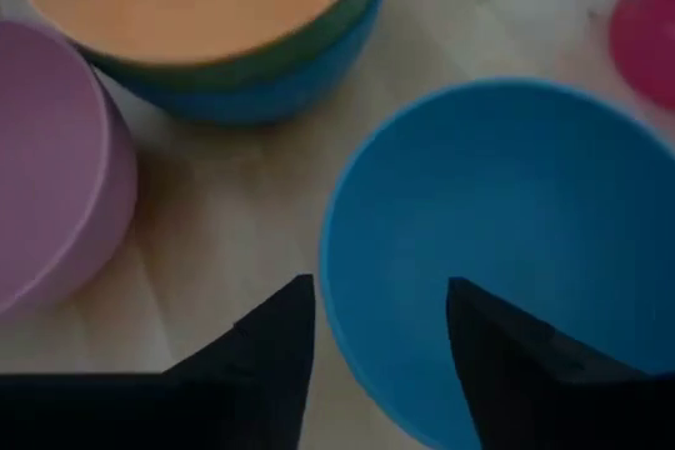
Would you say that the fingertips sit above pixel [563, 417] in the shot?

Yes.

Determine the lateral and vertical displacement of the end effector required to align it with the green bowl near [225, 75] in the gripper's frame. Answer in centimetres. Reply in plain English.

The in-plane displacement from the gripper axis to the green bowl near [225, 75] amounts to 6 centimetres left and 6 centimetres up.

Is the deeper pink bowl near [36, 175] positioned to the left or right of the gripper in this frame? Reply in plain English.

The lateral correction needed for the deeper pink bowl near [36, 175] is to the left.

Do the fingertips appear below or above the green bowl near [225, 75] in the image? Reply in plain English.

In the image, the fingertips are below the green bowl near [225, 75].

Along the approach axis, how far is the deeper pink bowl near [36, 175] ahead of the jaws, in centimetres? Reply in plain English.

Counting only the direction the gripper points, the deeper pink bowl near [36, 175] is ahead of the jaw tips by 13 centimetres.

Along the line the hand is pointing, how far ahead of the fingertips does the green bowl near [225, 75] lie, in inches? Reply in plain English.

Only counting the approach direction, the green bowl near [225, 75] is forward of the fingertip plane by 3 inches.

